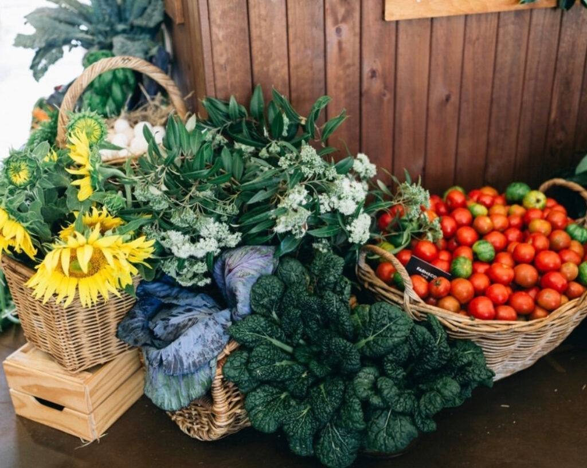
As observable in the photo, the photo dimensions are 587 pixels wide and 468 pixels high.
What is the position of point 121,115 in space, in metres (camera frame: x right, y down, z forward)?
(-0.71, -0.49, 2.61)

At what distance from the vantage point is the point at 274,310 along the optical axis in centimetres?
192

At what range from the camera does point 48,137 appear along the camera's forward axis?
2367 millimetres

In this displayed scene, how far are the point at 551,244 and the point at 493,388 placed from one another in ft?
1.75

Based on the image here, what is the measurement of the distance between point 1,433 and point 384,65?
6.04ft

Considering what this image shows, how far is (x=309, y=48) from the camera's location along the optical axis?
7.30 feet

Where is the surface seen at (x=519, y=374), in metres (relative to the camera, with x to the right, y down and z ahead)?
(0.81, 0.50, 2.27)

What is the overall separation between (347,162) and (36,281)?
38.7 inches

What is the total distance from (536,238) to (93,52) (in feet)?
6.47

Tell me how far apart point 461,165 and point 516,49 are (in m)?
0.50

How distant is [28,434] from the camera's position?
208 centimetres

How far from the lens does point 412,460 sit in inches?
75.0

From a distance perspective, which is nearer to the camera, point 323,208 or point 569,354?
point 323,208

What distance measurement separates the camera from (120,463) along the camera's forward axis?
1.94 metres

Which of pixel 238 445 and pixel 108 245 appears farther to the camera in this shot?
pixel 238 445

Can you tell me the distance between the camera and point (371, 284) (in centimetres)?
211

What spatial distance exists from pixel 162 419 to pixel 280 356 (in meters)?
0.55

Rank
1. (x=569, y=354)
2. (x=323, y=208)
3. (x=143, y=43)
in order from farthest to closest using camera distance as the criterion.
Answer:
(x=143, y=43) → (x=569, y=354) → (x=323, y=208)

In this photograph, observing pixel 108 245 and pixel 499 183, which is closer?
pixel 108 245

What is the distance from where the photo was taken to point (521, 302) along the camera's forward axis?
2002 millimetres

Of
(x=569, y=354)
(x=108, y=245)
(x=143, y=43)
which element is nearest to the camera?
(x=108, y=245)

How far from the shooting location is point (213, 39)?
2.08 metres

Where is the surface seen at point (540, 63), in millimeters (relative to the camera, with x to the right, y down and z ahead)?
(997, -689, 2562)
